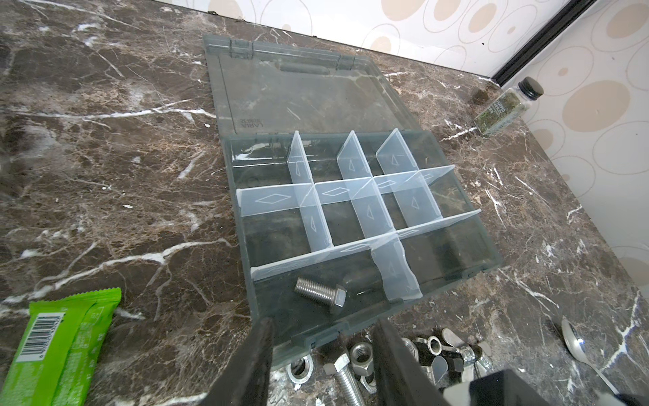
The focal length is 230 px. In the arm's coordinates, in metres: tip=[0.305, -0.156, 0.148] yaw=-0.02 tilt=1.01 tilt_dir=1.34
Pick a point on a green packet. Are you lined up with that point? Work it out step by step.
Green packet: pixel (55, 360)
Going straight down, the gripper lands at: (270, 338)
Offset right in the picture ≈ -0.141 m
Offset up in the picture ≈ -0.011 m
Picture right, in the arm's axes = (cos(yaw), sin(yaw)) = (cos(-0.02), sin(-0.02)) = (1.000, -0.020)
Picture up, in the arm's axes = (-sin(yaw), cos(yaw)) = (0.020, 1.000)
Move = offset right * picture right + offset up * picture up = -0.141 * (1.000, -0.020) + (-0.011) * (0.020, 1.000) = (-0.141, -0.008) m
Goal = tip + move = (0.305, -0.156) + (-0.141, -0.008) = (0.164, -0.164) m
Length of the move = sqrt((-0.141)^2 + (-0.008)^2) = 0.141 m
Lined up (within 0.02 m)? 0.141 >= 0.02, so no
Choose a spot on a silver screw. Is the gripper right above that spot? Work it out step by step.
Silver screw: pixel (325, 295)
Going straight down, the gripper lands at: (270, 338)
Offset right in the picture ≈ 0.047 m
Offset up in the picture ≈ 0.034 m
Picture right, in the arm's axes = (cos(yaw), sin(yaw)) = (cos(-0.02), sin(-0.02)) = (1.000, -0.020)
Picture up, in the arm's axes = (-sin(yaw), cos(yaw)) = (0.020, 1.000)
Move = offset right * picture right + offset up * picture up = 0.047 * (1.000, -0.020) + 0.034 * (0.020, 1.000) = (0.048, 0.033) m
Goal = tip + move = (0.305, -0.156) + (0.048, 0.033) = (0.353, -0.123) m
Length of the move = sqrt(0.048^2 + 0.033^2) = 0.058 m
Lined up (within 0.02 m)? 0.058 >= 0.02, so no
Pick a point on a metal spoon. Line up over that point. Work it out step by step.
Metal spoon: pixel (573, 340)
Going straight down, the gripper lands at: (270, 338)
Offset right in the picture ≈ 0.413 m
Offset up in the picture ≈ -0.006 m
Picture right, in the arm's axes = (cos(yaw), sin(yaw)) = (cos(-0.02), sin(-0.02)) = (1.000, -0.020)
Picture up, in the arm's axes = (-sin(yaw), cos(yaw)) = (0.020, 1.000)
Move = offset right * picture right + offset up * picture up = 0.413 * (1.000, -0.020) + (-0.006) * (0.020, 1.000) = (0.413, -0.014) m
Goal = tip + move = (0.305, -0.156) + (0.413, -0.014) = (0.718, -0.170) m
Length of the move = sqrt(0.413^2 + (-0.014)^2) = 0.413 m
Lined up before moving (within 0.02 m)? 0.413 >= 0.02, so no
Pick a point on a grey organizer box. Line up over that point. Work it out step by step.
Grey organizer box: pixel (355, 213)
Going straight down, the gripper lands at: (270, 338)
Offset right in the picture ≈ 0.094 m
Offset up in the picture ≈ 0.132 m
Picture right, in the arm's axes = (cos(yaw), sin(yaw)) = (cos(-0.02), sin(-0.02)) = (1.000, -0.020)
Picture up, in the arm's axes = (-sin(yaw), cos(yaw)) = (0.020, 1.000)
Move = offset right * picture right + offset up * picture up = 0.094 * (1.000, -0.020) + 0.132 * (0.020, 1.000) = (0.097, 0.130) m
Goal = tip + move = (0.305, -0.156) + (0.097, 0.130) = (0.402, -0.026) m
Length of the move = sqrt(0.097^2 + 0.130^2) = 0.162 m
Lined up before moving (within 0.02 m)? 0.162 >= 0.02, so no
